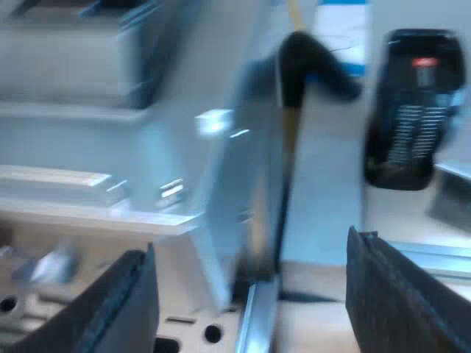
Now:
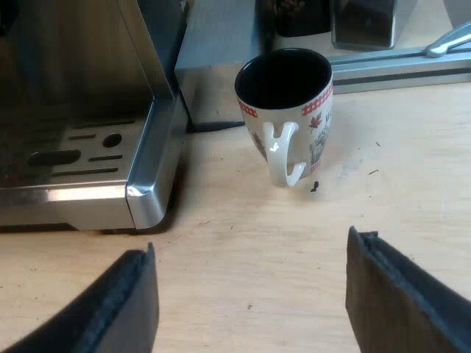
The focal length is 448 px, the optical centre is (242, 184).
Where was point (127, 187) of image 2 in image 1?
out of view
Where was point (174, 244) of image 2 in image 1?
out of view
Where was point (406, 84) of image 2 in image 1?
out of view
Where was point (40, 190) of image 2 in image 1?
out of view
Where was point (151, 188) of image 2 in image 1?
out of view
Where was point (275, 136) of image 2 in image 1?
out of view
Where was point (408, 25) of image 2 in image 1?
out of view
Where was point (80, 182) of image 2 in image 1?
out of view
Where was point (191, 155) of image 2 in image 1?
[281, 333]
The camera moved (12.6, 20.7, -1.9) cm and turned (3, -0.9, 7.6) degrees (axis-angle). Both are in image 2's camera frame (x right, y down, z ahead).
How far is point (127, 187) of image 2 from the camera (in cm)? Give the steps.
Same point in image 1: out of view, so can't triangulate
Depth: about 39.0 cm
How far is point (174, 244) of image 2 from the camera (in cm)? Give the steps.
Same point in image 1: out of view, so can't triangulate
Depth: about 41.2 cm
